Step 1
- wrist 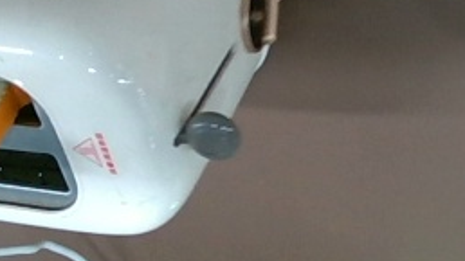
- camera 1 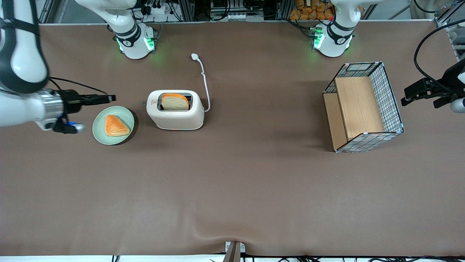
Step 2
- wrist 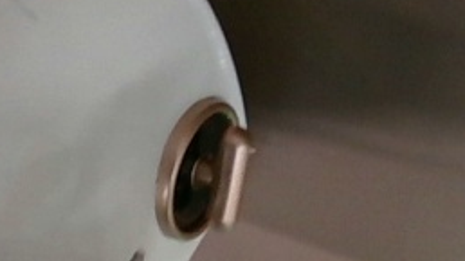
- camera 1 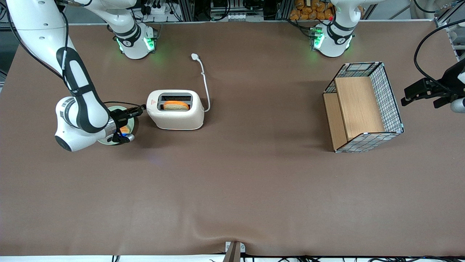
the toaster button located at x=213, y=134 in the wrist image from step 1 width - 24 millimeters
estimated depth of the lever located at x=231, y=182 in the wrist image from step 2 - 184 millimeters
